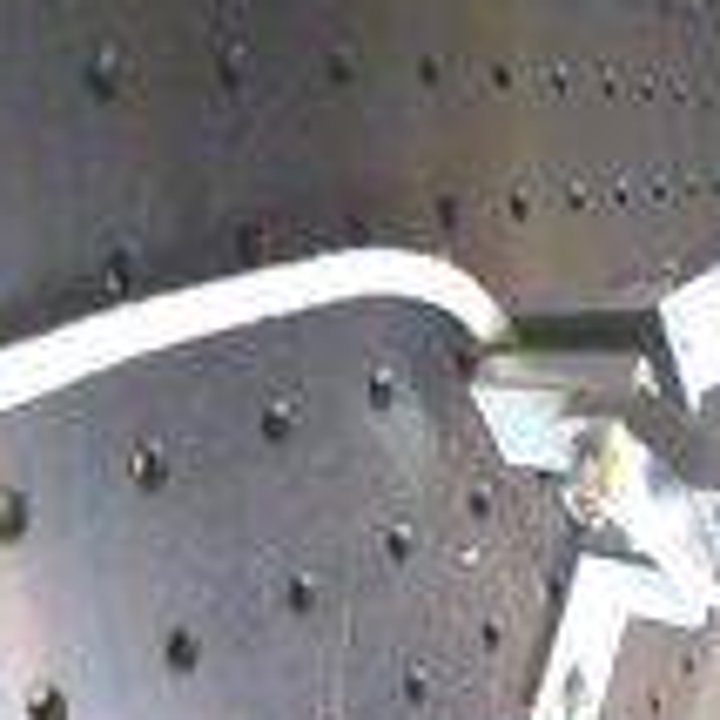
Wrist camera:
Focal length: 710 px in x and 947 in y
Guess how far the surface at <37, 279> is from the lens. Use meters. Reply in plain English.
The surface at <37, 279> has a depth from the camera of 0.106m.
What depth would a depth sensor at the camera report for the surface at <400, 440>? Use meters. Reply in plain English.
The camera is separated from the surface at <400, 440> by 0.152m.
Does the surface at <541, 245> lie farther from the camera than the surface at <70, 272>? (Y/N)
Y
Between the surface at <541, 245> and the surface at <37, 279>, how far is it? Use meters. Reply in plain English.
A string stretched from the surface at <37, 279> to the surface at <541, 245> would measure 0.129m.
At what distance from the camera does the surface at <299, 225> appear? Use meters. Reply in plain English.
The depth of the surface at <299, 225> is 0.138m.
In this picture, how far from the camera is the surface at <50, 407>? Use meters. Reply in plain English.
The surface at <50, 407> has a depth from the camera of 0.107m.
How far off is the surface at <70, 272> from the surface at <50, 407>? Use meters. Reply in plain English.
The straight-line distance between the surface at <50, 407> and the surface at <70, 272> is 0.017m.
